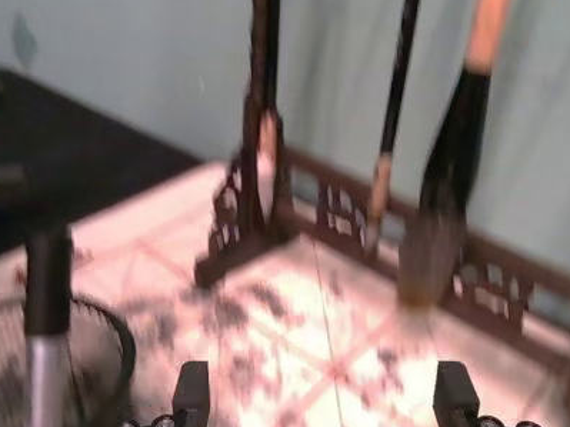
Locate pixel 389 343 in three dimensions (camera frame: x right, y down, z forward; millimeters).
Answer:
(80, 99, 429)

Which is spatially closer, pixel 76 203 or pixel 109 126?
pixel 76 203

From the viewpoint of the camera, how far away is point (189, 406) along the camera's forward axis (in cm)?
14.7

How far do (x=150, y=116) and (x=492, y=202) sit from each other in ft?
1.431

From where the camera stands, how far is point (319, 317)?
1.466 feet

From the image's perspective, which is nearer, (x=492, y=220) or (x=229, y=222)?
(x=492, y=220)

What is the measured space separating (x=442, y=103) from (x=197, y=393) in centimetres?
32.9

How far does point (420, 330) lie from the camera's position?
0.437 meters

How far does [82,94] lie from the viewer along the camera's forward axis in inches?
30.22

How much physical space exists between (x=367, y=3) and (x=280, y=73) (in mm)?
109

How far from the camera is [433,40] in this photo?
405mm

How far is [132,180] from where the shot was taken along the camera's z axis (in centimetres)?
62.8

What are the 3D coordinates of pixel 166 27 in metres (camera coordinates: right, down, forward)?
(-0.124, -0.195, 0.588)

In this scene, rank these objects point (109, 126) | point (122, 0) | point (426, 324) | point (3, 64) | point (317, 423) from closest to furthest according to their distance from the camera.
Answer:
point (317, 423), point (426, 324), point (122, 0), point (109, 126), point (3, 64)

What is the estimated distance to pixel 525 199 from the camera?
38.2cm

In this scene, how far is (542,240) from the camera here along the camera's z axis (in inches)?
15.10

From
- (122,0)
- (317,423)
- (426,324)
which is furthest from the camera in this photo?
(122,0)

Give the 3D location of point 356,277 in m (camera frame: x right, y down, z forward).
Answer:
(0.061, 0.055, 0.481)

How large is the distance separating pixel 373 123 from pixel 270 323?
0.181 meters

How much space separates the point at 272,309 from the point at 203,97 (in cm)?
25.8

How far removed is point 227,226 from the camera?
1.518ft

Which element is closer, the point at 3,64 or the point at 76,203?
the point at 76,203

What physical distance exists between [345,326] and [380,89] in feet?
0.626
